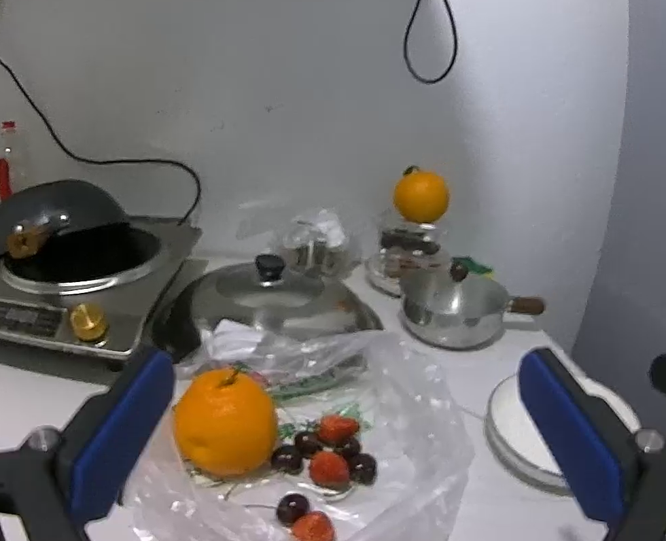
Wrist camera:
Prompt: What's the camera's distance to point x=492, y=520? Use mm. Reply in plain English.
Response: The z-distance from the camera to point x=492, y=520 is 299 millimetres.

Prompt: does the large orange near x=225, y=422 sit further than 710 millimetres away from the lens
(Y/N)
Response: N

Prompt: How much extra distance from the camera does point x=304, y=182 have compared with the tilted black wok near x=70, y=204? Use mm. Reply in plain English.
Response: Subtracting the depth of the tilted black wok near x=70, y=204 from that of point x=304, y=182 gives 244 millimetres.

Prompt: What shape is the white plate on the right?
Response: Round and flat

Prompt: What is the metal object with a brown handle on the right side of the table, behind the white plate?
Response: It is a small silver-coloured cooking pot.

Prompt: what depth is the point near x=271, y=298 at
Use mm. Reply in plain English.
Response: The distance from the camera to the point near x=271, y=298 comes out to 541 millimetres.

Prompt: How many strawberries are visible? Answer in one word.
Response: Three

